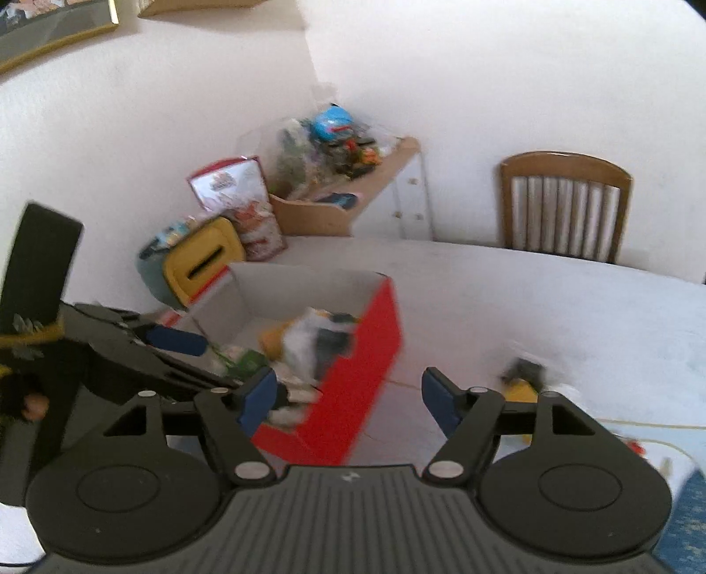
Operator: distance from camera to the box seen at column 353, row 389? Roughly is fine. Answer in a sentence.
Robot: The z-distance from the camera to the box seen at column 353, row 389 is 32 centimeters.
Operator: Give me the depth of the spot at pixel column 443, row 214. Roughly is fine. Answer in a sentence.
Robot: From where the picture was taken, the spot at pixel column 443, row 214 is about 124 centimeters away.
